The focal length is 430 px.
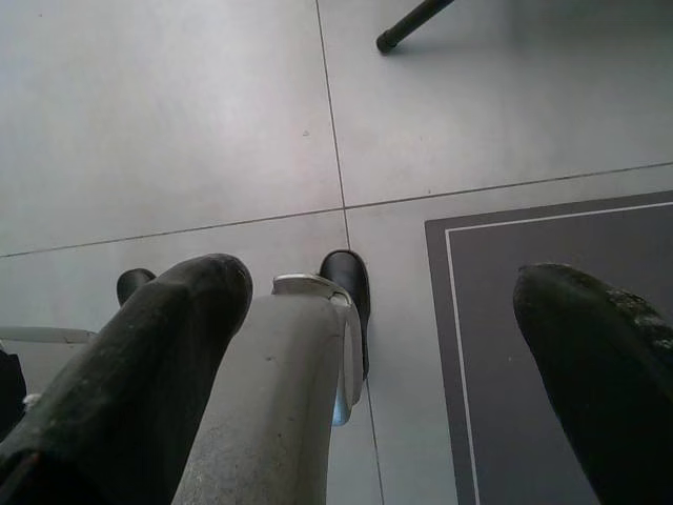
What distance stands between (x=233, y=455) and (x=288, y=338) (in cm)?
6.8

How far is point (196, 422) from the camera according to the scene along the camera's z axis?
0.263 feet

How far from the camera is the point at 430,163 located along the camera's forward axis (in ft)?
1.945

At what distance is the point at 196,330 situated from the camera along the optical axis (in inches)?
2.98

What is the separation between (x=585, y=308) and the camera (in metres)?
0.075

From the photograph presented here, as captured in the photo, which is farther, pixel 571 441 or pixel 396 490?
pixel 396 490

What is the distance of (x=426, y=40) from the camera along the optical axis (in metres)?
0.576

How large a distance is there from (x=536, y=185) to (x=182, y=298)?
0.602 m

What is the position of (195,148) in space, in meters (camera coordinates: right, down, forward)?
(-0.205, -0.144, 0.615)

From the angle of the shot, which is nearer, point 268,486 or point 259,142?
point 268,486

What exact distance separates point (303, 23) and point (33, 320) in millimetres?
600

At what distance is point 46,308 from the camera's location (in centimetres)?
65.0

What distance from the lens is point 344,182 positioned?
1.981 feet

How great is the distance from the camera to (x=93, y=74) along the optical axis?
618 millimetres

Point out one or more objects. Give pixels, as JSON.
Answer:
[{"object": "dark mat", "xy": [503, 358]}]

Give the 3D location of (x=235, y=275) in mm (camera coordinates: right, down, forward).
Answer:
(-23, 6, 96)

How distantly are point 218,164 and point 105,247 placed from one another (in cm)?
21.3

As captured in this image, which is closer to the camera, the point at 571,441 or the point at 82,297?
the point at 571,441
